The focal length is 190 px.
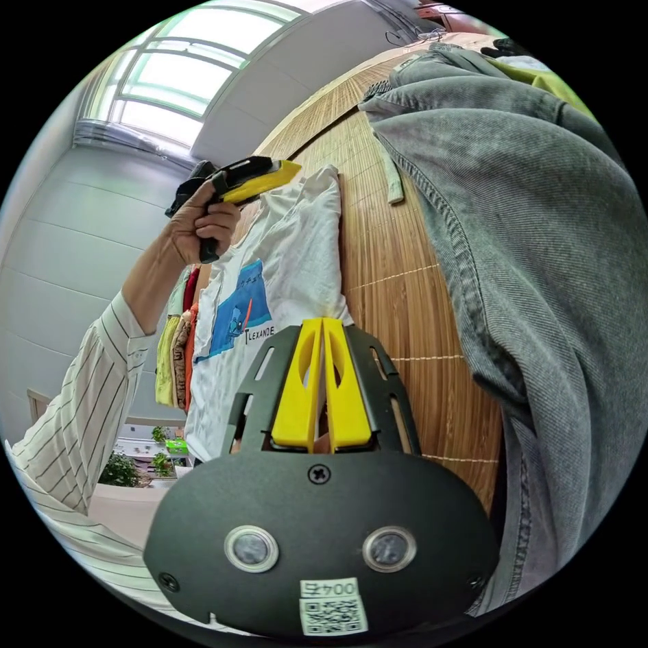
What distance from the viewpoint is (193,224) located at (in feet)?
0.59

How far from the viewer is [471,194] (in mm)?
73

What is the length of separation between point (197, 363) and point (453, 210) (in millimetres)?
644

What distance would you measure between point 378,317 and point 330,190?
0.20 m

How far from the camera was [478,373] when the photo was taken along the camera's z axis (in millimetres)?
60

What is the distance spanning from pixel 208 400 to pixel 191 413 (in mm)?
142

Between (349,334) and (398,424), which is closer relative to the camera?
(398,424)

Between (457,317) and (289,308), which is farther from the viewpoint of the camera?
(289,308)

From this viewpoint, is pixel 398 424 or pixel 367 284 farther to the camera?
pixel 367 284

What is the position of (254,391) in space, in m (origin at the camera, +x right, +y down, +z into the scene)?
(-0.029, 0.028, 0.073)

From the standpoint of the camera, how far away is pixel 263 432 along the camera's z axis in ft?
0.20

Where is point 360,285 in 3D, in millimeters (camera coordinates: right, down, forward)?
(34, -36, 177)

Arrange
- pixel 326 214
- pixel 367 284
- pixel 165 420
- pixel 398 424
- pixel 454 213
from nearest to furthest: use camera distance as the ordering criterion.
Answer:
pixel 398 424
pixel 454 213
pixel 367 284
pixel 326 214
pixel 165 420

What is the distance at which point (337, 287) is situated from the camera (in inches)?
7.08

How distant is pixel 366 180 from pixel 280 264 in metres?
0.17

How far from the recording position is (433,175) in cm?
9.9

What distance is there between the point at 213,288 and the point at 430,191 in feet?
1.91

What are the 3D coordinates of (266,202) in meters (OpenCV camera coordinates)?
(-0.123, -0.259, 0.352)

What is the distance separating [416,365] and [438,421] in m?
0.04

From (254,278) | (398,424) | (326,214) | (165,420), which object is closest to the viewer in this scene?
(398,424)

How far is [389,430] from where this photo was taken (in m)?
0.06

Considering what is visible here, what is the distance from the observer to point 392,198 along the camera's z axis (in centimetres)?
16.1

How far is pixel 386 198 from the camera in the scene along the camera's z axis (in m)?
0.17
